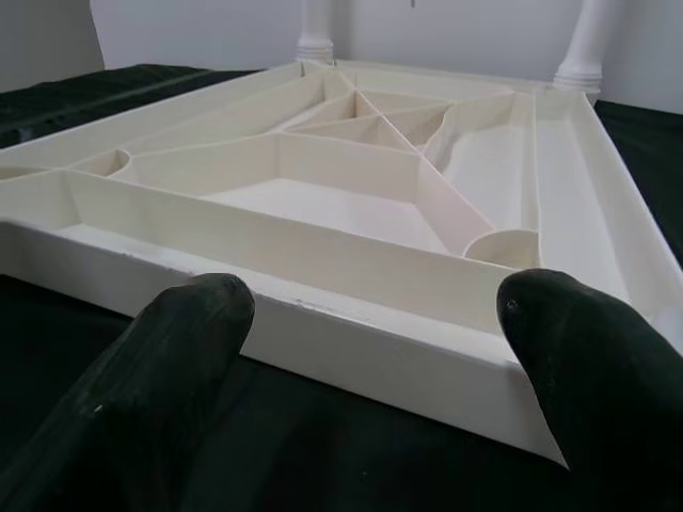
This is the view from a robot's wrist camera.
deeper of the spot at (474, 465) and the spot at (567, 288): The spot at (474, 465).
depth of the spot at (268, 275): 17 cm.
the spot at (225, 426) distance to camera: 14 cm.
